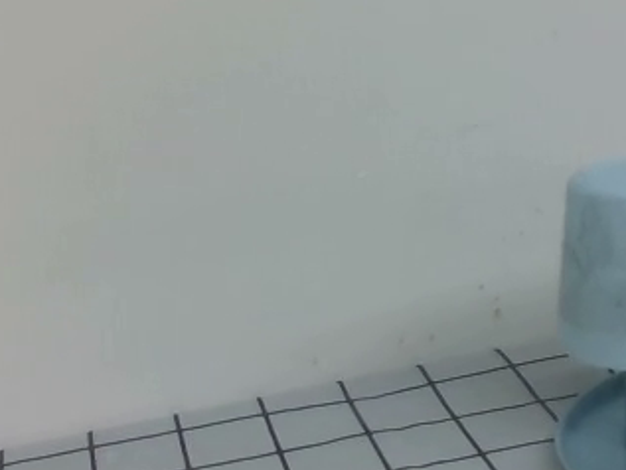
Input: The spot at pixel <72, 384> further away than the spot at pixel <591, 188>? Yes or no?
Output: yes
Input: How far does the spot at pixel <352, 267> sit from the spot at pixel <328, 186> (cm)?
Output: ~4.7 centimetres
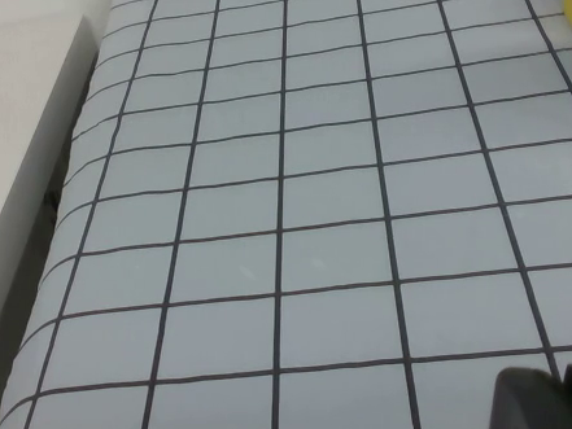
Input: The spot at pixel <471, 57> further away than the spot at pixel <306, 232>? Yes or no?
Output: yes
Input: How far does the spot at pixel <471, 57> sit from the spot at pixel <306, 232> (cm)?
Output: ~14.6 centimetres
